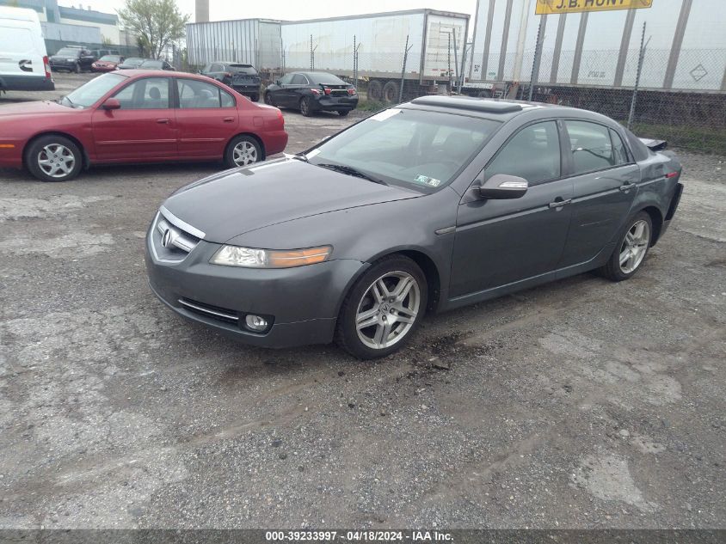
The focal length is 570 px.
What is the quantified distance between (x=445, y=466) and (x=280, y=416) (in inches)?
35.3

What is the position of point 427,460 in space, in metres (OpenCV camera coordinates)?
(0.31, 0.91, 2.74)

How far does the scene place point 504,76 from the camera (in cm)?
1736

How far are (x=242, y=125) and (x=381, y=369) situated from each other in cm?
630

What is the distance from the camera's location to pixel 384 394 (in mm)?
3252

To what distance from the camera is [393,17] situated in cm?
2150

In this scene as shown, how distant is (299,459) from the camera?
106 inches

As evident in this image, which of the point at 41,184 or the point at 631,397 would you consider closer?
the point at 631,397

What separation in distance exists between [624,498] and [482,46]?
17605 millimetres

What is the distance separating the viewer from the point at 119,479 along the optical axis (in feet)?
8.19

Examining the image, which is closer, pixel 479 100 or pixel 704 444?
pixel 704 444

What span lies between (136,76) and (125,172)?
4.73 ft

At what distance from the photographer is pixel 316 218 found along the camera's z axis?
10.8 feet

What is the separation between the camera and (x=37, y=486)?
95.5 inches

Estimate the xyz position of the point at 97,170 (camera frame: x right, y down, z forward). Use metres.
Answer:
(-3.97, -1.52, 8.48)

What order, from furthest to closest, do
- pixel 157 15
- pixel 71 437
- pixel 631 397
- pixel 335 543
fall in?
pixel 157 15 → pixel 631 397 → pixel 71 437 → pixel 335 543

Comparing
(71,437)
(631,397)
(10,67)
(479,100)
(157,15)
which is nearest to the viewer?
(71,437)

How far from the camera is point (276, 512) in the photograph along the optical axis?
2369mm

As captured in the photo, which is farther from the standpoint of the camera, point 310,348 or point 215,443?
point 310,348

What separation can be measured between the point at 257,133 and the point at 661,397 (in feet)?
23.6

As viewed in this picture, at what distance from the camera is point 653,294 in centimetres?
506

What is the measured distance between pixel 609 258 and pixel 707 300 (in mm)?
924

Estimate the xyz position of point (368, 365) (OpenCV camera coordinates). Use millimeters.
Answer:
(35, 589, 3557)
